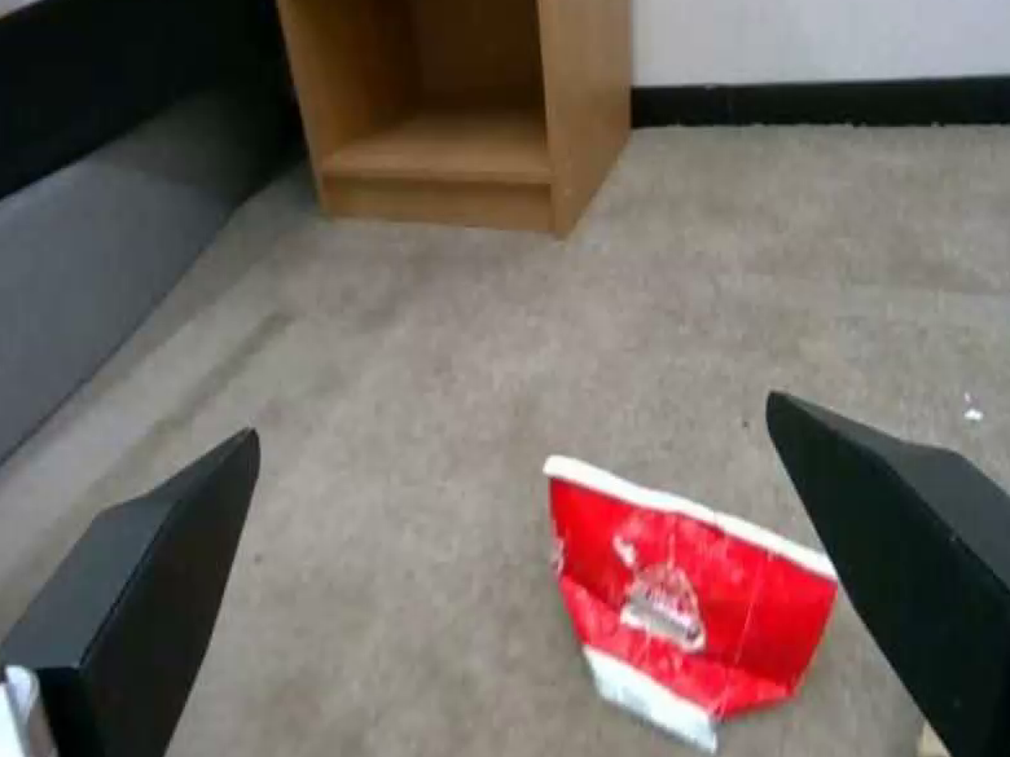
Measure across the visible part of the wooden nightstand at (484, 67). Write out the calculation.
Real span ≈ 49.3 cm
Endpoints: (291, 67), (631, 67)
Span in the image = 631 − 291 = 340 px
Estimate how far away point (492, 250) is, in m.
0.81
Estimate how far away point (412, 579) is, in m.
0.47
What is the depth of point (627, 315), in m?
0.66
